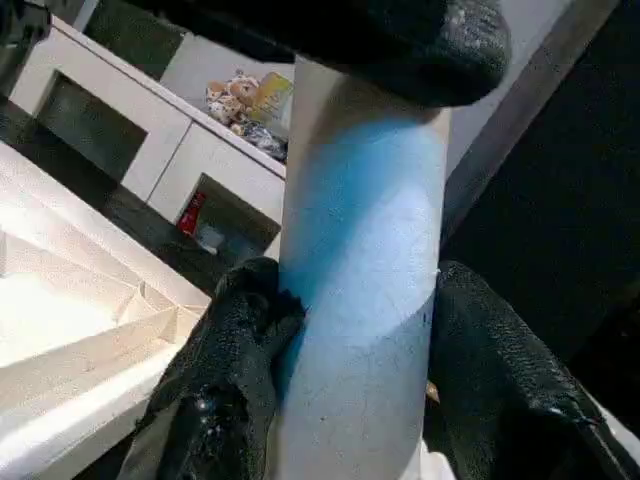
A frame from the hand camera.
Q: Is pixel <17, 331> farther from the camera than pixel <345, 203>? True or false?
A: true
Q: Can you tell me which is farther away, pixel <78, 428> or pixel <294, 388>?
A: pixel <78, 428>
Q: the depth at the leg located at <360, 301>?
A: about 3.3 in
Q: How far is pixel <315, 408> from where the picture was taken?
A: about 3.3 in
